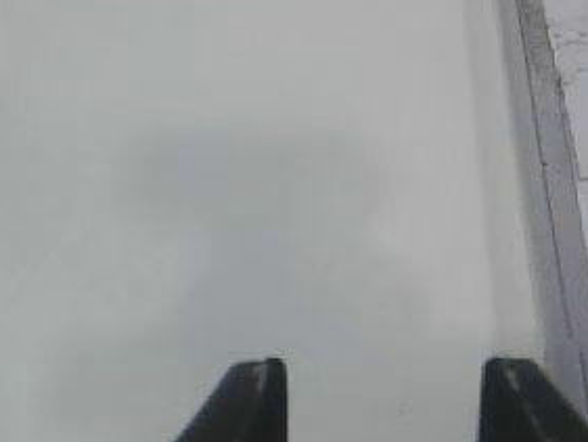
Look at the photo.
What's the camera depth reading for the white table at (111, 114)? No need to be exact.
About 437 mm from the camera.
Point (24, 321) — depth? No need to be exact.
Approximately 384 mm.
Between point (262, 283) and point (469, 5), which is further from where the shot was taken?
Point (469, 5) sits farther back.
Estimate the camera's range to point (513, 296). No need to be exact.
It's roughly 355 mm from the lens.
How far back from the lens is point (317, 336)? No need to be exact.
360 mm.
